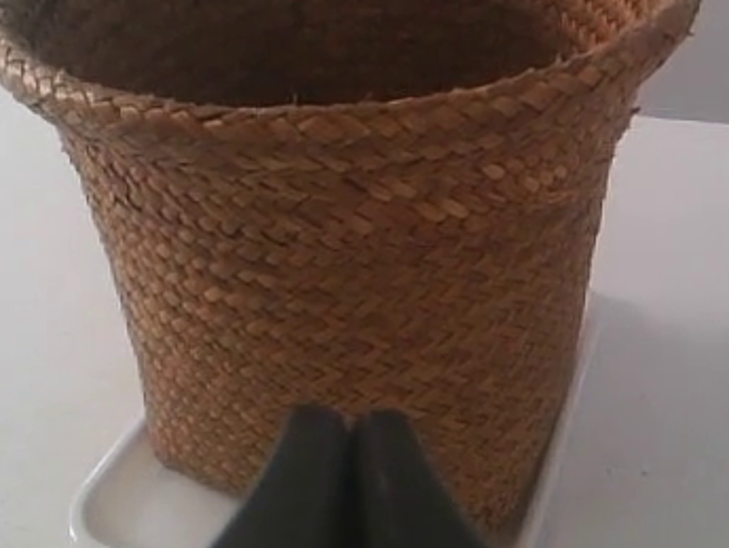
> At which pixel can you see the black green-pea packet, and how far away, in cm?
I can't tell, because I don't see any black green-pea packet.
> Any tray in view?
Yes
